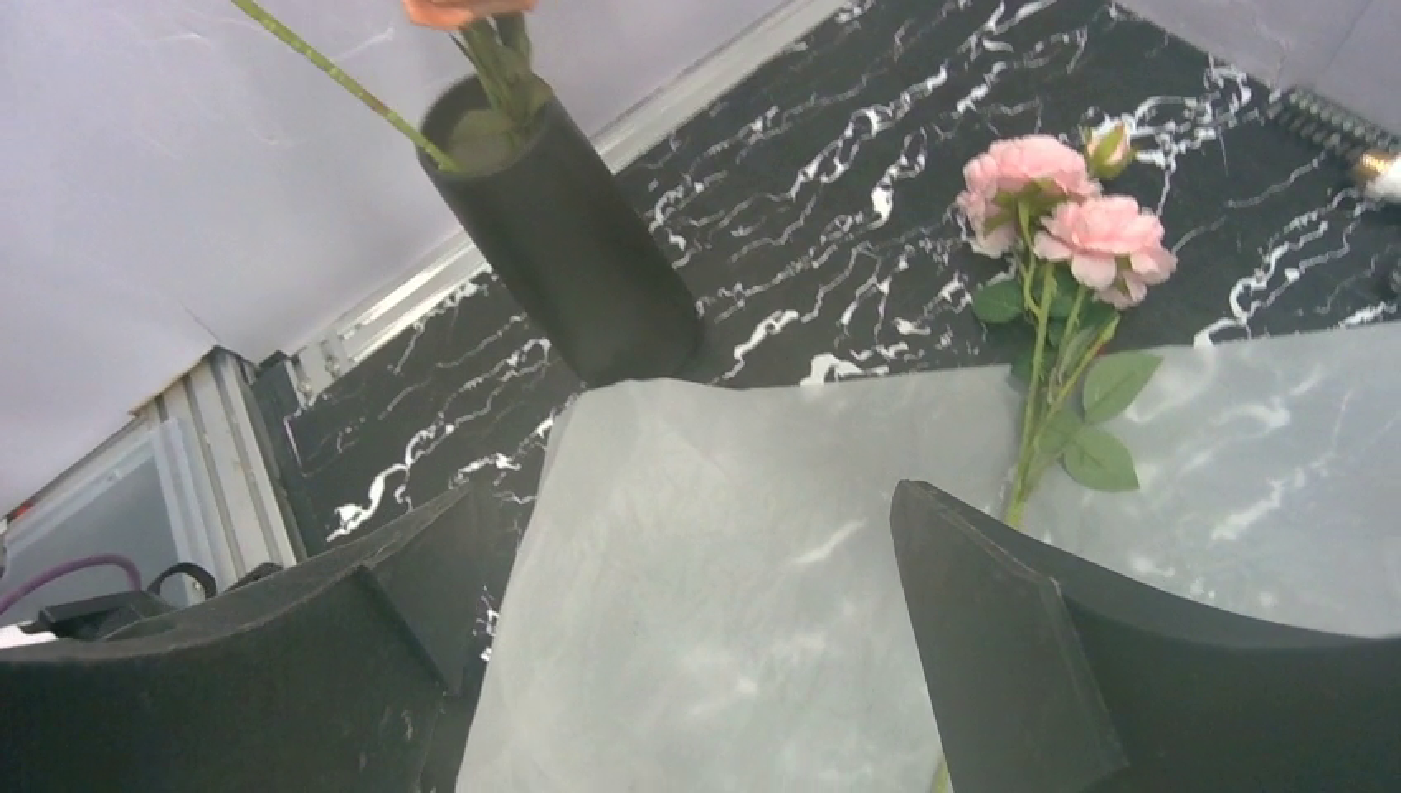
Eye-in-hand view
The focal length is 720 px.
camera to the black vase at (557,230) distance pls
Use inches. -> 14.1 in
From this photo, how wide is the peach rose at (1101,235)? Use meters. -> 0.070 m
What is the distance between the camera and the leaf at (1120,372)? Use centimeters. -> 40.7 cm
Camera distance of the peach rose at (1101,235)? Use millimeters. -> 391 mm
